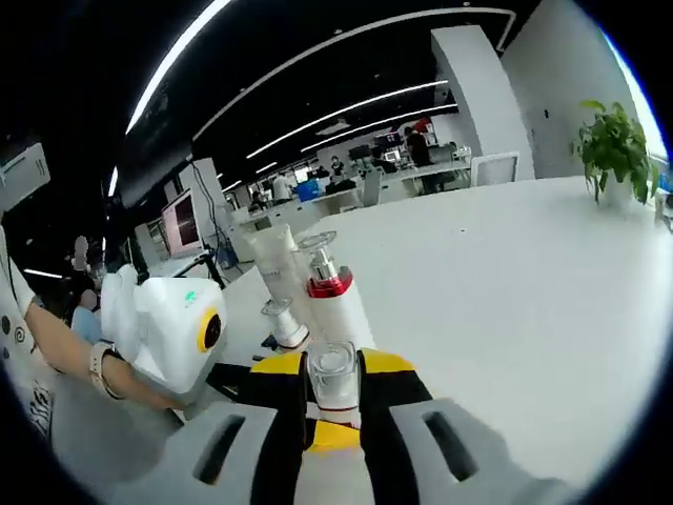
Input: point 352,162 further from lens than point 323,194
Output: yes
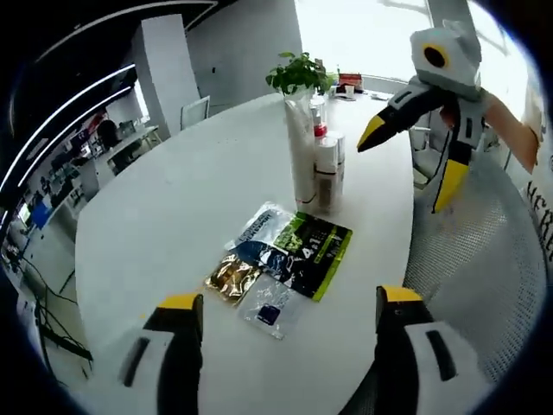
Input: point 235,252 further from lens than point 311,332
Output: yes
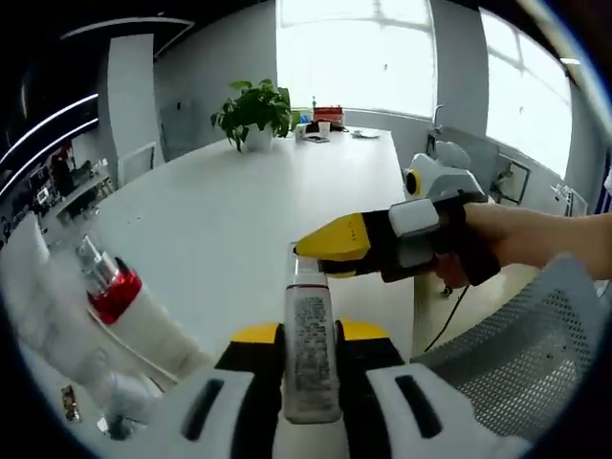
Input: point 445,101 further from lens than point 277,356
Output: yes
